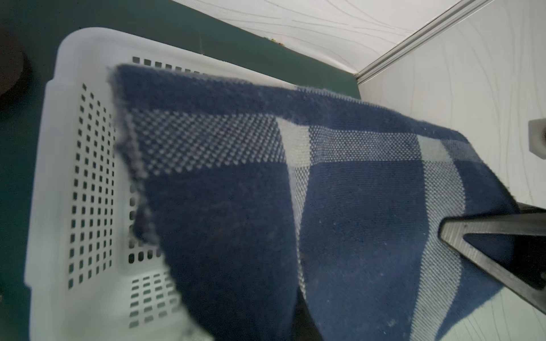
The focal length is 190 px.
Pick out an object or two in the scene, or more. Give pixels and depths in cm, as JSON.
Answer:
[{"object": "white perforated basket", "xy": [58, 177], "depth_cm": 14.1}, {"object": "scarf", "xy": [324, 192], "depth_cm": 11.4}]

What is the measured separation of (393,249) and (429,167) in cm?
6.9

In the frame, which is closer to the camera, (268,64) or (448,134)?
(448,134)

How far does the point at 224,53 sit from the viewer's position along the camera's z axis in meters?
0.382

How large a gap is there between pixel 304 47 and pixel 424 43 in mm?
350

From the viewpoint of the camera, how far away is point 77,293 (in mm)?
144

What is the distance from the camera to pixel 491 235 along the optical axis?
14.7cm

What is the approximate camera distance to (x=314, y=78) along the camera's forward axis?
53.1 centimetres

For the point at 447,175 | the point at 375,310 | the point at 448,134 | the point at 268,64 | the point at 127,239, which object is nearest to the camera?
the point at 375,310

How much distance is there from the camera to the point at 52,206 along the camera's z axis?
13.6 centimetres

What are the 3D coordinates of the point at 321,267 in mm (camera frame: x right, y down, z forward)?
(30, 57, 115)

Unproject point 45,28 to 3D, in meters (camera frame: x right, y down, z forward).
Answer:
(-0.281, -0.161, 0.237)

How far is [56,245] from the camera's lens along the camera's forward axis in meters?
0.133

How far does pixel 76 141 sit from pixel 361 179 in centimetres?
22.2

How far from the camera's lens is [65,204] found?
0.141 metres

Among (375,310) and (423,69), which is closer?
(375,310)

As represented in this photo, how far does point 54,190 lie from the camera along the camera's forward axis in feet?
0.453

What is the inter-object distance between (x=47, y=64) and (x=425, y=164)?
416 millimetres
